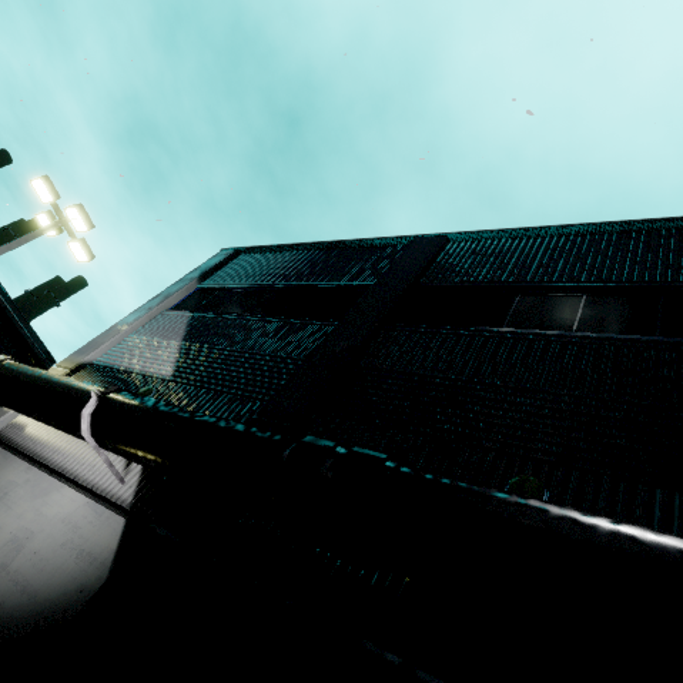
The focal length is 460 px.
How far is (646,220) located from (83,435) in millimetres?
11854

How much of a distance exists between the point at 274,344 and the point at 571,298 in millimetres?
6187

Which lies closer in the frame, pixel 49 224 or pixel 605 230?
pixel 605 230

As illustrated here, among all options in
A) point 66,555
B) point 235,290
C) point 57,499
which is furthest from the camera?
point 235,290

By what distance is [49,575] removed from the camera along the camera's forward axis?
6.47 meters

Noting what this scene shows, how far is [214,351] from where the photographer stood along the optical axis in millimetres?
11046

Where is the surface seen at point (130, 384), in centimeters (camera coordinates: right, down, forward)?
(-522, 105, 1077)

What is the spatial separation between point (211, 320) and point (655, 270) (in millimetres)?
10193

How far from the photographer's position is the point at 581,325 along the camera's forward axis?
850cm

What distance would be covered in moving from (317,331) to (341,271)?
3.11 m

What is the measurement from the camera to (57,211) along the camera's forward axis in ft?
39.1

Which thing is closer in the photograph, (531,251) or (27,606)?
(27,606)

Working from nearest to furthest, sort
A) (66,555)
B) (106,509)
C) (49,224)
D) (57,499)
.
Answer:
(66,555) → (106,509) → (57,499) → (49,224)

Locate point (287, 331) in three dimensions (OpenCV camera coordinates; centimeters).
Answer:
(-135, -25, 1092)

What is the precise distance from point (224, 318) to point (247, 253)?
508cm

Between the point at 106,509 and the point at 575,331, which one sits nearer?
the point at 106,509

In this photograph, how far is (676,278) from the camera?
28.7 feet

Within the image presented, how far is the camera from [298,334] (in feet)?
35.0

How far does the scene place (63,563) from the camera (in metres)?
6.58

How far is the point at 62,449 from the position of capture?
360 inches

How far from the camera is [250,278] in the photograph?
47.8 feet

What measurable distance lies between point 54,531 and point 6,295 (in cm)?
3297

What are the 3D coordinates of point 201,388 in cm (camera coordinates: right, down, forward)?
(-310, 103, 976)
